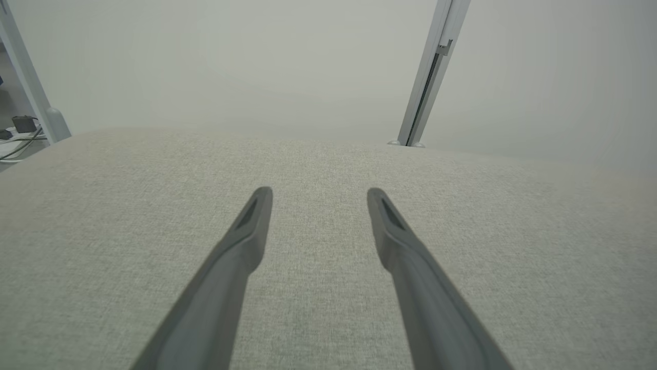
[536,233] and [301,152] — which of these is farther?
[301,152]

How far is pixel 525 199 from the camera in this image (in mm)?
294

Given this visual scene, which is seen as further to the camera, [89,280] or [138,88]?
[138,88]

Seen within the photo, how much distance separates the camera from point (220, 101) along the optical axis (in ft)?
2.170

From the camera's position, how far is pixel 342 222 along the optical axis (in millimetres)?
231

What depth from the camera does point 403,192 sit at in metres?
0.280

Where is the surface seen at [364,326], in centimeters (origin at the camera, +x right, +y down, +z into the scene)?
(2.3, 9.5, 15.7)

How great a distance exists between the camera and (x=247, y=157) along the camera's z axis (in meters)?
0.319

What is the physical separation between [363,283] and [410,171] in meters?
0.181

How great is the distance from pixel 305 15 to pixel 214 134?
0.353 metres

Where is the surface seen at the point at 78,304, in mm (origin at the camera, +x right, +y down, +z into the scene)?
(-159, 82, 150)

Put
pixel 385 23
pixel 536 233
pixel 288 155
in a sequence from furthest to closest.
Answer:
pixel 385 23, pixel 288 155, pixel 536 233

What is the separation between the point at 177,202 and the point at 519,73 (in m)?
0.768

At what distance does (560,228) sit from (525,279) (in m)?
0.105

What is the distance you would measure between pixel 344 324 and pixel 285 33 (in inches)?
23.35

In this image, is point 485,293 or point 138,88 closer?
point 485,293

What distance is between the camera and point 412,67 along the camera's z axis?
603 mm

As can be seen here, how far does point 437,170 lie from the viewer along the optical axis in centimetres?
33.1

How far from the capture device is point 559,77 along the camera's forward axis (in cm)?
60.2

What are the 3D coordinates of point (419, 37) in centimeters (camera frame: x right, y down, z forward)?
(20.8, -31.8, 56.8)

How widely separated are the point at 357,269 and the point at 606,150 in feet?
3.135

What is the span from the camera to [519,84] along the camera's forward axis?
24.30 inches

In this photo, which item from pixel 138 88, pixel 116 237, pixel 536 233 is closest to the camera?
pixel 116 237
